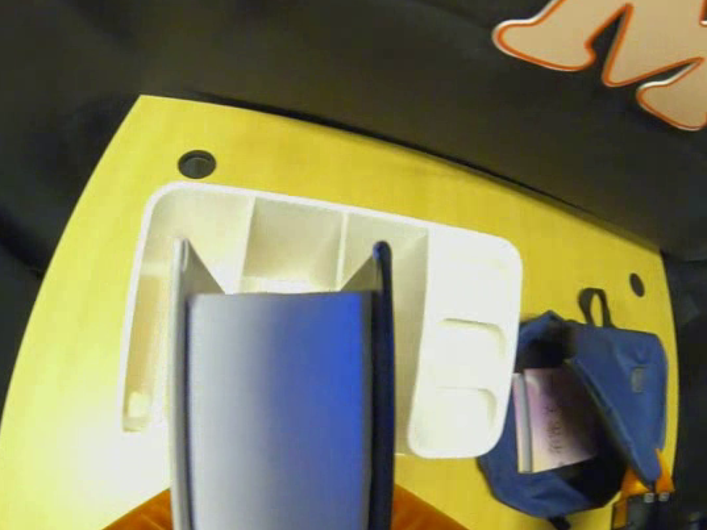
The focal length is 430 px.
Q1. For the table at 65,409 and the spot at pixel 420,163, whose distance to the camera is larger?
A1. spot at pixel 420,163

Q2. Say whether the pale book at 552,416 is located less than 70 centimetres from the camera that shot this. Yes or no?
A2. Yes.

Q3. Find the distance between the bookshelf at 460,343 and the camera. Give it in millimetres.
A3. 390

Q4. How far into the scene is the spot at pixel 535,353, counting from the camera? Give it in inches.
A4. 21.4

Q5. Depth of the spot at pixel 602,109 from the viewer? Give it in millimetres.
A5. 416

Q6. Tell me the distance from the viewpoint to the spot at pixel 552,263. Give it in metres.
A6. 0.679

